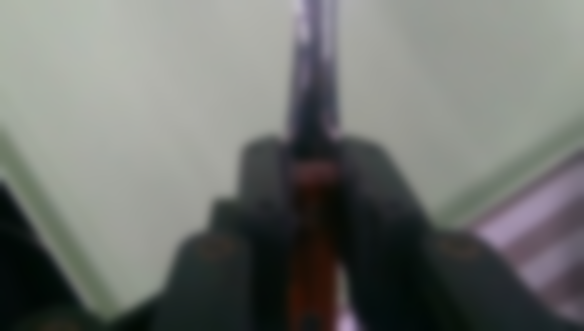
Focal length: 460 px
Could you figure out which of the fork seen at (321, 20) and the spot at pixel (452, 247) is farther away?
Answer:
the fork seen at (321, 20)
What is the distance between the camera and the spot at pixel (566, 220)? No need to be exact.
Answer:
approximately 20 cm
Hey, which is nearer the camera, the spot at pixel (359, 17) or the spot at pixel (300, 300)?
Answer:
the spot at pixel (300, 300)
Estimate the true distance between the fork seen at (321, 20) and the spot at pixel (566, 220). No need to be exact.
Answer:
approximately 16 cm
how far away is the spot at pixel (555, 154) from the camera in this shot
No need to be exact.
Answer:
approximately 18 cm
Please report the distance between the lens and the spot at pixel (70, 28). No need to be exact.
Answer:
approximately 20 cm
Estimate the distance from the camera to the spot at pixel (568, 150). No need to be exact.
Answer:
approximately 18 cm
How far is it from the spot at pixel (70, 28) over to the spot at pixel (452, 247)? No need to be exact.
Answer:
approximately 19 cm
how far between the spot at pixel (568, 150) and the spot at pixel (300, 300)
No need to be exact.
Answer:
approximately 14 cm
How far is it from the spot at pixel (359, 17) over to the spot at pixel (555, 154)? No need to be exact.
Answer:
approximately 10 cm
